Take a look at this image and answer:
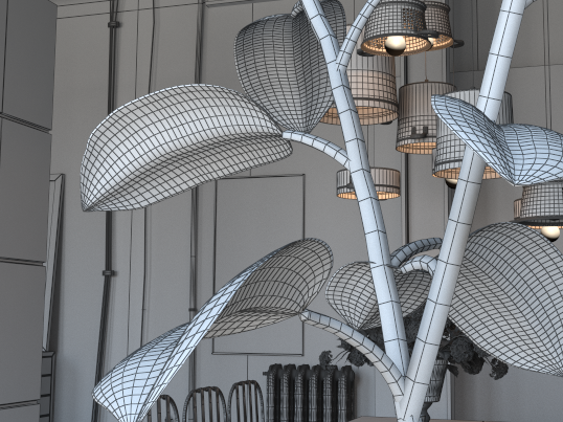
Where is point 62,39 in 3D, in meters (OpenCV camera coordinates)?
(-1.82, -1.43, 7.73)

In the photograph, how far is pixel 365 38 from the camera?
3804 mm

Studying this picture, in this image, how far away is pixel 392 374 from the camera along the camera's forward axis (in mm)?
376

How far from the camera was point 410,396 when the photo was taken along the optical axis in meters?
0.37

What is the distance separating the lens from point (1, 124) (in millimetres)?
5306

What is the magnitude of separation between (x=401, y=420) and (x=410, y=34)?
347 cm

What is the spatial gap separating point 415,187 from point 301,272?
5.72 meters

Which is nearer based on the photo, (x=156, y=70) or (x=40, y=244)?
(x=40, y=244)

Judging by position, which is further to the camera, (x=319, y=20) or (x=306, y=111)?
(x=306, y=111)

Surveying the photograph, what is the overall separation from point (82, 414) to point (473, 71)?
3.94 m

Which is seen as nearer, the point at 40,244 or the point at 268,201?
the point at 40,244

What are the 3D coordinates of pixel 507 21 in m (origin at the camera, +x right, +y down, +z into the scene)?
(0.09, -0.07, 0.35)

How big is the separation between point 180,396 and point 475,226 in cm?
255

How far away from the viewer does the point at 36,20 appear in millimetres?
5657

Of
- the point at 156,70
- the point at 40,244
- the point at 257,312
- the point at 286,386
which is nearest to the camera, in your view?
the point at 257,312

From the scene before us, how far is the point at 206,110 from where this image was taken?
473mm

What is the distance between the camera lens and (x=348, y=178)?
4.56 metres

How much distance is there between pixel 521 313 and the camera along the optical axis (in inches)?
20.2

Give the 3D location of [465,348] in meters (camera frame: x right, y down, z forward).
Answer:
(0.75, 0.56, 3.78)

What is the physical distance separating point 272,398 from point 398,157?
1.89 metres

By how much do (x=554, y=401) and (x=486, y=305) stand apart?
5.82 meters

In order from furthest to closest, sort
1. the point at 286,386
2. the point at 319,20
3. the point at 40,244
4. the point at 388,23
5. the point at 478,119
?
the point at 286,386, the point at 40,244, the point at 388,23, the point at 319,20, the point at 478,119

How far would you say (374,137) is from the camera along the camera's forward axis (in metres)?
6.57
